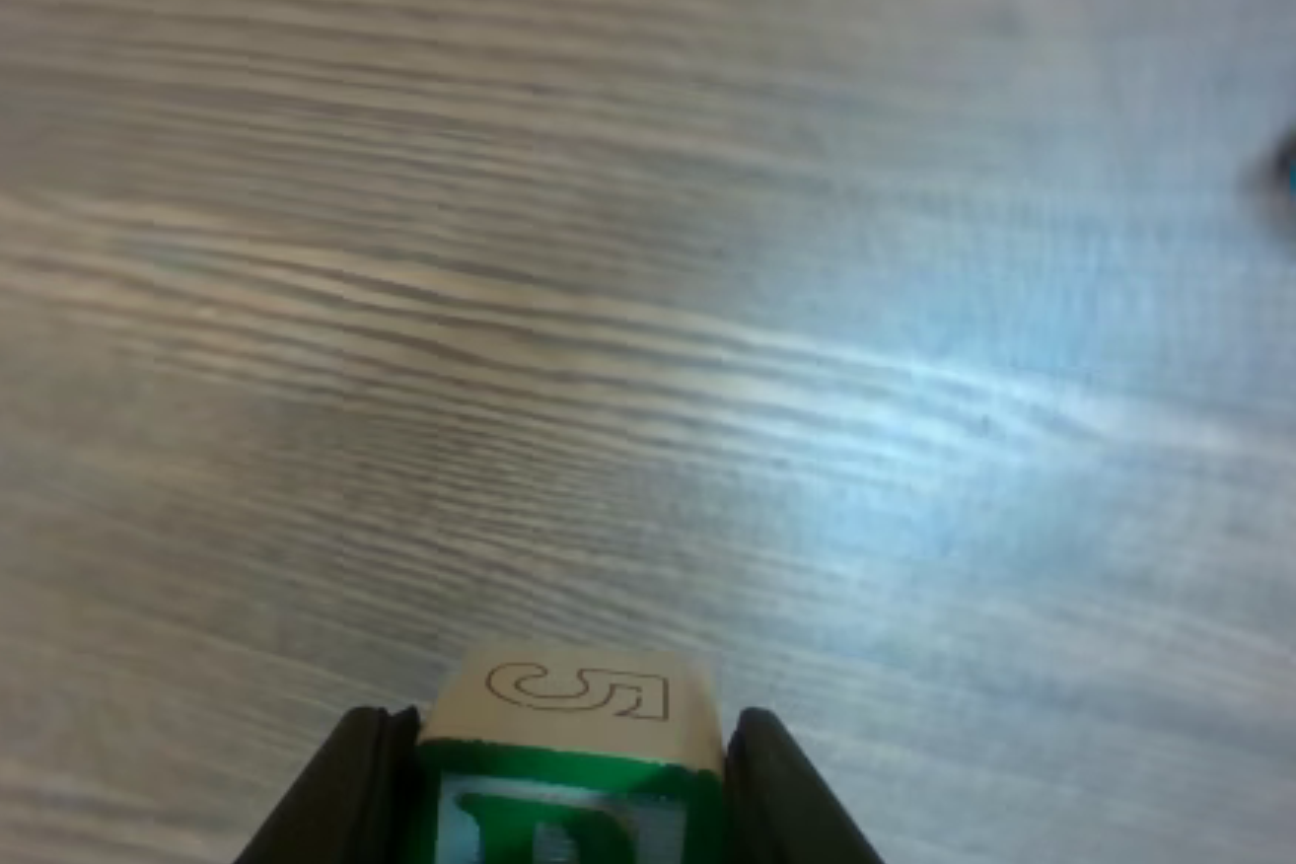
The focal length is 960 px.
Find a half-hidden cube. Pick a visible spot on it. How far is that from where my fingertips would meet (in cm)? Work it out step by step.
Where the fingertips would meet: at (525, 768), depth ~ 9.5 cm
Half-hidden cube: at (569, 815), depth ~ 8.5 cm
Forward = object depth - fingertip depth = 8.5 - 9.5 = -1.0 cm
Right of the fingertips ~ 0.4 cm
Down from the fingertips ~ 0.1 cm
Total distance = sqrt(forward**2 + right**2 + down**2) = sqrt((-1.0)**2 + 0.4**2 + 0.1**2) = 1.1 cm
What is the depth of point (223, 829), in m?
0.268
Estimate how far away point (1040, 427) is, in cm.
23.3
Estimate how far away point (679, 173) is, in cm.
24.7
